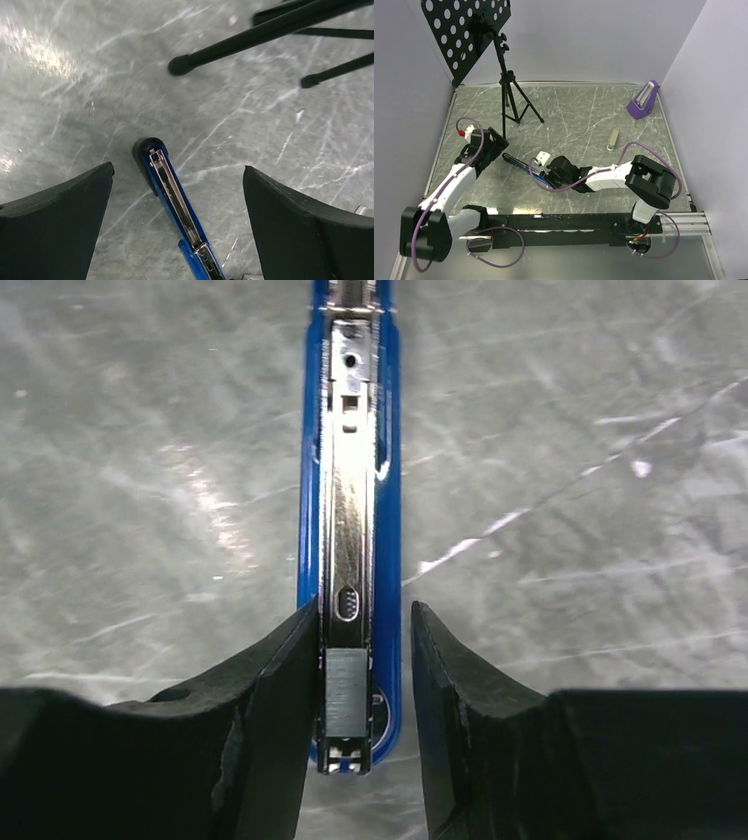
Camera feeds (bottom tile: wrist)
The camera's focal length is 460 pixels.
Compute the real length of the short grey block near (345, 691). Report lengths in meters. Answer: 0.025
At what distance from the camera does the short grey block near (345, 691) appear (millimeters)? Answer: 133
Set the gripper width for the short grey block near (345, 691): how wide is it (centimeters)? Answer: 1.2
